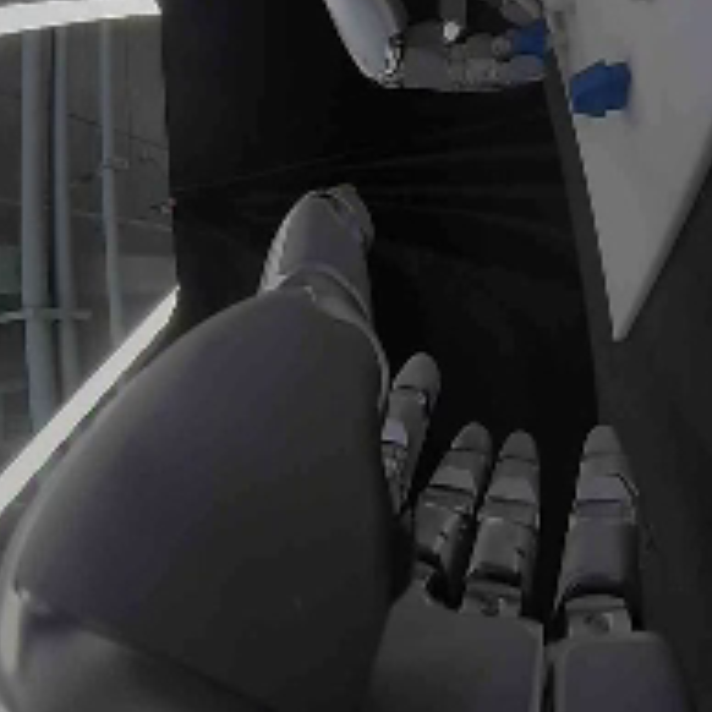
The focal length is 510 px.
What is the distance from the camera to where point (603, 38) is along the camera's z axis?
18.6 cm

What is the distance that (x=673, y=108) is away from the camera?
0.432 feet

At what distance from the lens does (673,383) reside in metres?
0.179

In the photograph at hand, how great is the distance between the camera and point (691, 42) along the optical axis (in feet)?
0.359

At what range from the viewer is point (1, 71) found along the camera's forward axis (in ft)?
6.301

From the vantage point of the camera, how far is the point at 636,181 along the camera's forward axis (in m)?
0.181

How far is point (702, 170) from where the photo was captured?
0.410 feet

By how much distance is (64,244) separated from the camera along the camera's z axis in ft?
6.740

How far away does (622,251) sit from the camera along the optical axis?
21.6cm
